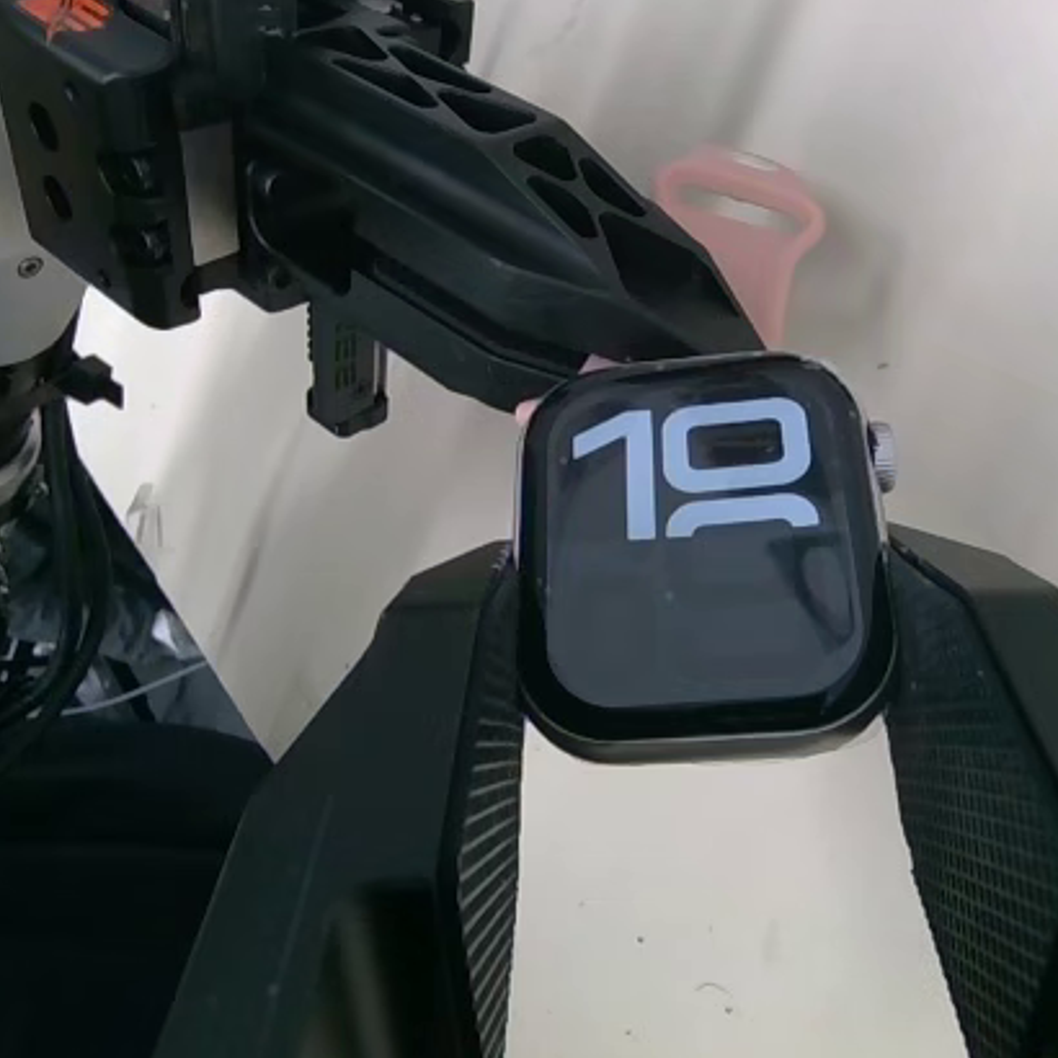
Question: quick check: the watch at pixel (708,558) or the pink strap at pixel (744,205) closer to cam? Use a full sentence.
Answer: Between the watch at pixel (708,558) and the pink strap at pixel (744,205), the lens is nearest to the watch.

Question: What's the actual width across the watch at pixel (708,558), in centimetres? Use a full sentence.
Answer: The width across the watch at pixel (708,558) works out to 3.3 centimetres.

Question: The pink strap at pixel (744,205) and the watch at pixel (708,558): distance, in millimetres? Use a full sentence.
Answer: The distance separating the pink strap at pixel (744,205) and the watch at pixel (708,558) is roughly 122 millimetres.

